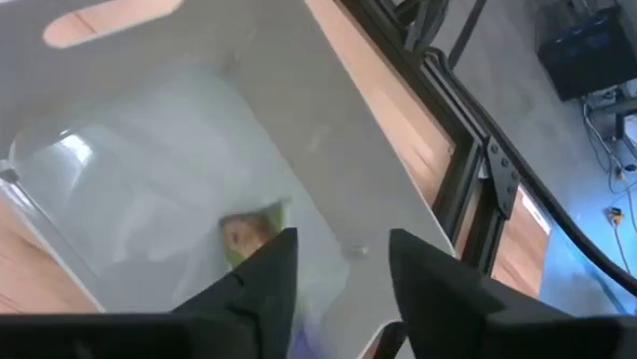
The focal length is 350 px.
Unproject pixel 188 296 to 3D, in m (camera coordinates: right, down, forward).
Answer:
(-0.068, 0.061, 0.181)

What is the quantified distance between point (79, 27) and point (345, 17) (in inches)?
7.69

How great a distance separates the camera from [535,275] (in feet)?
1.29

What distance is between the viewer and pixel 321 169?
0.707 feet

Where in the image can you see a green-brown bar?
[248, 233]

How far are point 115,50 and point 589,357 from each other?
0.18 metres

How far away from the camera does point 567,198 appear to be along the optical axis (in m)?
2.54

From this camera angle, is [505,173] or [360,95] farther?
[505,173]

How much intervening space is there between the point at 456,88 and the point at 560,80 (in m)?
3.13

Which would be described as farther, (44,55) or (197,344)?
(44,55)

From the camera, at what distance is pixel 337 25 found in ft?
0.94

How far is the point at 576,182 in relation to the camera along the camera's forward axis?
269.3cm

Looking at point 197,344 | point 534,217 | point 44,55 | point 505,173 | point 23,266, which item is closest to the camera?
point 197,344

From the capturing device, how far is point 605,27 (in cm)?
247.9

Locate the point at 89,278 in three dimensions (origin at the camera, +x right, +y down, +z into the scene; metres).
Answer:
(-0.106, 0.046, 0.159)

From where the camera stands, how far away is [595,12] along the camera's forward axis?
8.693 ft

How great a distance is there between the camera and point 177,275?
0.592ft

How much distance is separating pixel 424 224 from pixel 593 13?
3.45 m
